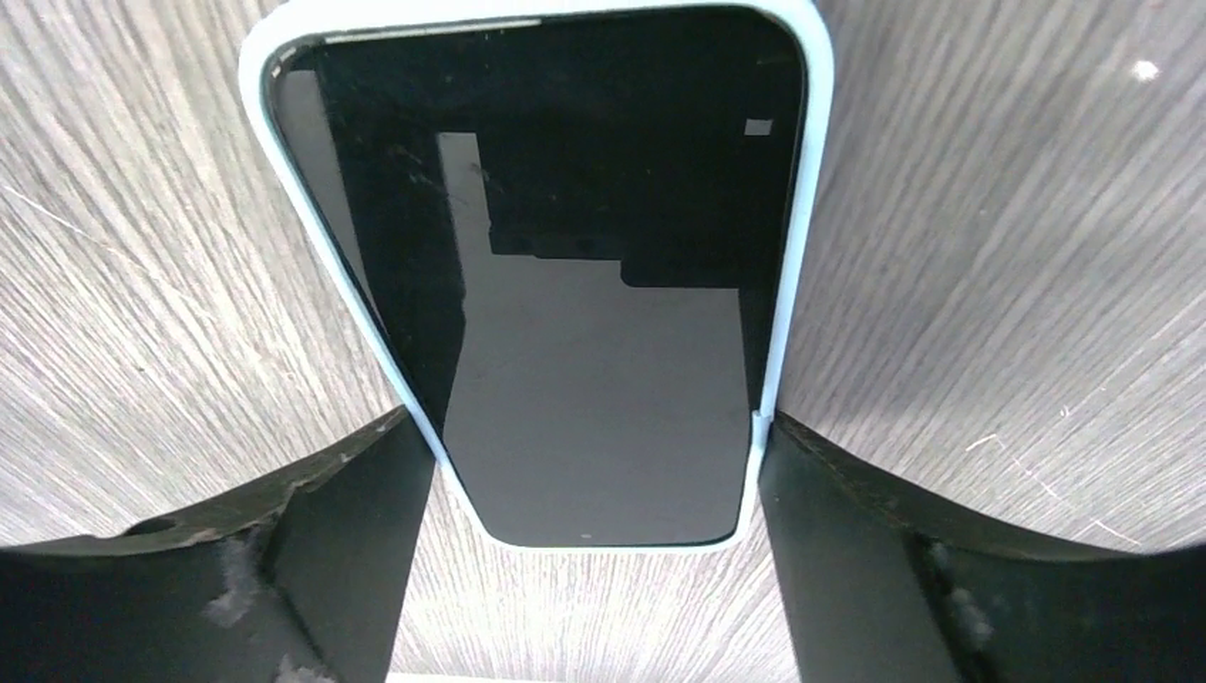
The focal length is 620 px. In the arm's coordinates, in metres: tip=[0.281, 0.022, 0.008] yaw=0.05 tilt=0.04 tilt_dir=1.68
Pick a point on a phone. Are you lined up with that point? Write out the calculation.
Phone: pixel (546, 160)
Spot straight below the gripper: (593, 413)
Error right in the picture ≈ -0.006 m
Error up in the picture ≈ 0.074 m
Picture right, in the arm's axes = (cos(yaw), sin(yaw)) = (cos(0.05), sin(0.05)) = (0.999, 0.050)
Picture up, in the arm's axes = (-sin(yaw), cos(yaw)) = (-0.050, 0.999)
Move = error right × picture right + error up × picture up = -0.006 × (0.999, 0.050) + 0.074 × (-0.050, 0.999) = (-0.010, 0.074) m
Target = tip + move = (0.281, 0.022) + (-0.010, 0.074) = (0.271, 0.096) m
Distance to move = √((-0.010)² + 0.074²) = 0.075 m
Lined up (within 0.02 m)? 0.075 ≥ 0.02, so no
